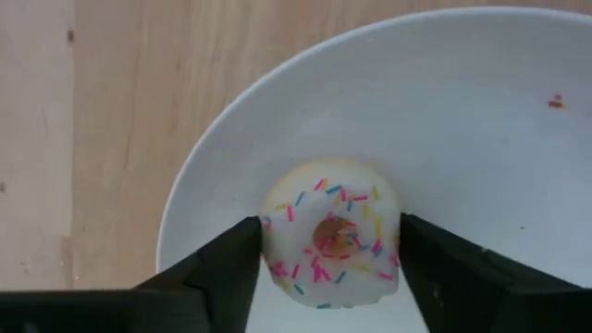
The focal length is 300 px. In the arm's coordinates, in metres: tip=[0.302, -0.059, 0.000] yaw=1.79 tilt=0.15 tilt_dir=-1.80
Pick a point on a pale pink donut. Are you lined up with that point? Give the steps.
Pale pink donut: at (330, 234)
Where the gripper would land: (326, 221)
Offset right in the picture ≈ 0.002 m
Offset up in the picture ≈ 0.004 m
Picture right, in the arm's axes = (cos(yaw), sin(yaw)) = (cos(1.79), sin(1.79)) = (-0.217, 0.976)
Picture up, in the arm's axes = (-sin(yaw), cos(yaw)) = (-0.976, -0.217)
Move = offset right * picture right + offset up * picture up = 0.002 * (-0.217, 0.976) + 0.004 * (-0.976, -0.217) = (-0.004, 0.001) m
Target = tip + move = (0.302, -0.059) + (-0.004, 0.001) = (0.298, -0.058) m
Distance to move = sqrt((-0.004)^2 + 0.001^2) = 0.004 m
Lined up (within 0.02 m)? 0.004 < 0.02, so yes
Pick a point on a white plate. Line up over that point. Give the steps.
White plate: at (481, 110)
Where the gripper would land: (326, 221)
Offset right in the picture ≈ 0.045 m
Offset up in the picture ≈ 0.040 m
Picture right, in the arm's axes = (cos(yaw), sin(yaw)) = (cos(1.79), sin(1.79)) = (-0.217, 0.976)
Picture up, in the arm's axes = (-sin(yaw), cos(yaw)) = (-0.976, -0.217)
Move = offset right * picture right + offset up * picture up = 0.045 * (-0.217, 0.976) + 0.040 * (-0.976, -0.217) = (-0.049, 0.035) m
Target = tip + move = (0.302, -0.059) + (-0.049, 0.035) = (0.253, -0.024) m
Distance to move = sqrt((-0.049)^2 + 0.035^2) = 0.060 m
Already lined up (within 0.02 m)? 0.060 >= 0.02, so no
